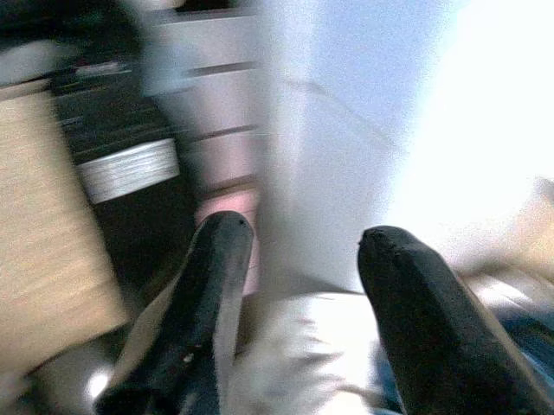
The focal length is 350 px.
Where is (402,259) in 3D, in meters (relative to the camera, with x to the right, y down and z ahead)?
(0.028, 0.012, 0.077)

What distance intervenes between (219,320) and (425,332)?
3.7 cm

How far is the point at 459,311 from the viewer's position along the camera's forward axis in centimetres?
6.2

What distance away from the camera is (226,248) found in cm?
7.8

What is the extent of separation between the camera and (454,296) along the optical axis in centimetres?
6.5

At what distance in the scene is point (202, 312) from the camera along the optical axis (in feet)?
0.198

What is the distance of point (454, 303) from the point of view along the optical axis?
63mm

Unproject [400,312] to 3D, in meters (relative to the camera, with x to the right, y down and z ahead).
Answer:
(0.026, 0.023, 0.073)

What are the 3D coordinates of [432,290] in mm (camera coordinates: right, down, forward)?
(30, 16, 66)

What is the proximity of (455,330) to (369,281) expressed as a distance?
0.111 ft

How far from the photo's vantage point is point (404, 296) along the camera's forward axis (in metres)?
0.072

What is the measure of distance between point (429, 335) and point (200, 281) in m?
0.043

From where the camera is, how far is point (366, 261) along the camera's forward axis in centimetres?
9.3

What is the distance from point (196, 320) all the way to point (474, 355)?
46 millimetres

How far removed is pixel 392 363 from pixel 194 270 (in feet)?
0.156

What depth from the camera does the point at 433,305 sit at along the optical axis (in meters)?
0.064

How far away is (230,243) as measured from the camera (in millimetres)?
82
